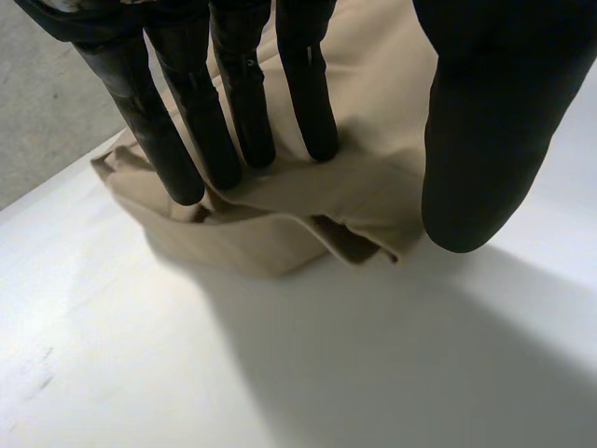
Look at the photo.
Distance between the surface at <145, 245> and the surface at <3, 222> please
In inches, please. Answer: 16.3 inches
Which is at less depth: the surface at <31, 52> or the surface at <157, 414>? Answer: The surface at <157, 414>
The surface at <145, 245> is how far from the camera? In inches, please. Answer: 8.7 inches
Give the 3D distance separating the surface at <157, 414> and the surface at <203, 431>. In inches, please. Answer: 0.9 inches
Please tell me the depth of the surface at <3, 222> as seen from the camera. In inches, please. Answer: 19.4 inches
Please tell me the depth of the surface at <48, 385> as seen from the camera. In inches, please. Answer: 6.5 inches
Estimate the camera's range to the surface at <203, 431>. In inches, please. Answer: 4.6 inches
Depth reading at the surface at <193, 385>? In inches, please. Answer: 5.1 inches
